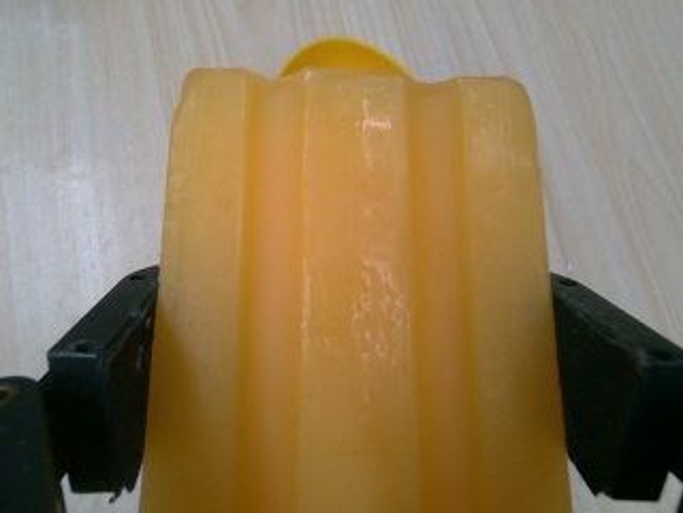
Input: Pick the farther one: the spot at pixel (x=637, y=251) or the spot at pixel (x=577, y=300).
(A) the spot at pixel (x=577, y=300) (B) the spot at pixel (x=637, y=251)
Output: (B)
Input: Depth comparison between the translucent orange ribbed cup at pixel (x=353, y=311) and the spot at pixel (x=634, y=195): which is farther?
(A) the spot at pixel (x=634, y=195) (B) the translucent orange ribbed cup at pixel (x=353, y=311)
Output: (A)
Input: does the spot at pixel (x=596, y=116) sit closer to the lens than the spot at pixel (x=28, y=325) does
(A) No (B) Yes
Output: (A)
